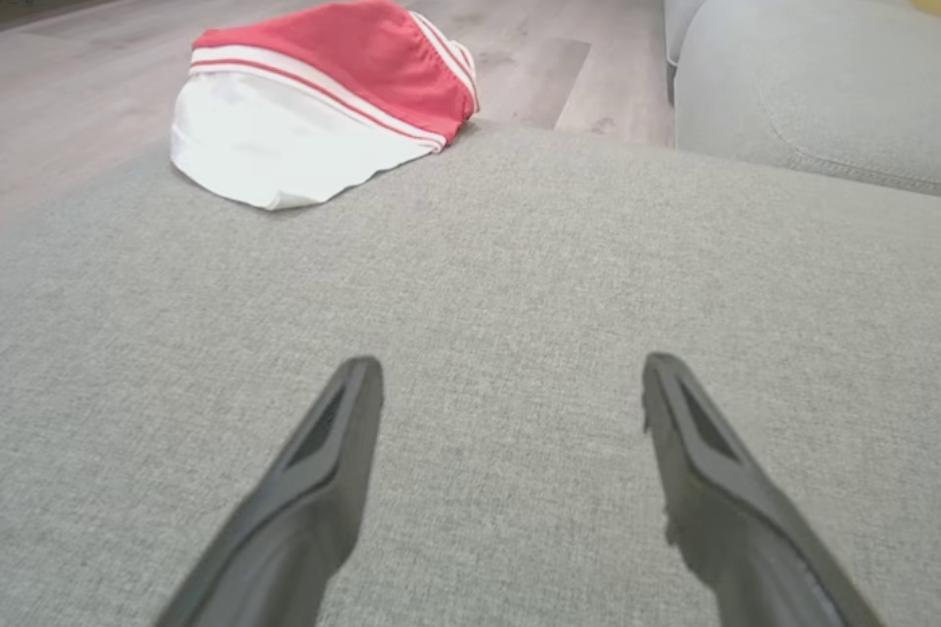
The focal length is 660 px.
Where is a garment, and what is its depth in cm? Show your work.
Location: (332, 90)
Endpoints: (172, 137), (474, 70)
Size in the image = sqrt((474 - 172)**2 + (137 - 70)**2) = 309 px
Actual size ~ 19.6 cm
Depth = focal length * actual size / size in the image = 660 * 19.6 / 309 = 41.9 cm
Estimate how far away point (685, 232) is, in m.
0.338
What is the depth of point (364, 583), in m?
0.180
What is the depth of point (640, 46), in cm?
233.6
